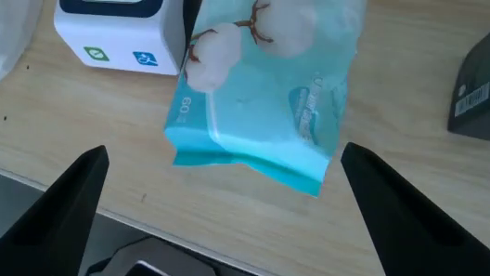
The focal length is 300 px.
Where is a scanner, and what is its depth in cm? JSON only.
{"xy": [118, 33], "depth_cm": 21.9}
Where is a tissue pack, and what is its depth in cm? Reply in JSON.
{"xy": [266, 93], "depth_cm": 17.7}
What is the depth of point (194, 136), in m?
0.190
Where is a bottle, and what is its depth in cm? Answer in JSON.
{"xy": [480, 88], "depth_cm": 18.8}
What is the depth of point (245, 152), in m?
0.188
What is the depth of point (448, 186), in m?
0.212
